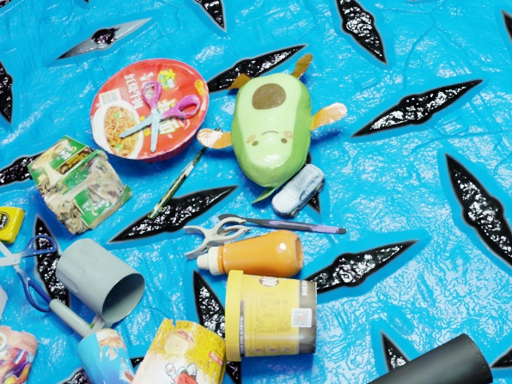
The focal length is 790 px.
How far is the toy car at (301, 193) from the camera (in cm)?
114.7
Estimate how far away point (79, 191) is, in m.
1.15
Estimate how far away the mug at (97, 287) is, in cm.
112.1
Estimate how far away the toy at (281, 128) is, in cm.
118.0
